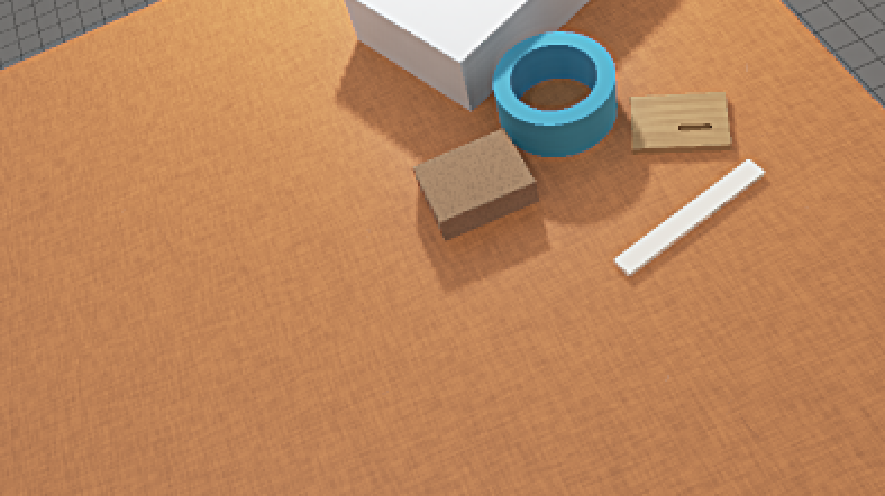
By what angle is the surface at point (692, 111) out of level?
approx. 0°
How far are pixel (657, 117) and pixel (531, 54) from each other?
approx. 4.9 in
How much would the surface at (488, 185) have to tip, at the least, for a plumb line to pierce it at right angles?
approx. 1°
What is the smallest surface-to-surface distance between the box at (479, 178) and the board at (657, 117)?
approx. 3.6 in
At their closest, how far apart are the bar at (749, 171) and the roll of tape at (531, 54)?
approx. 3.9 in
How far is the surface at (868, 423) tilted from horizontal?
approx. 0°
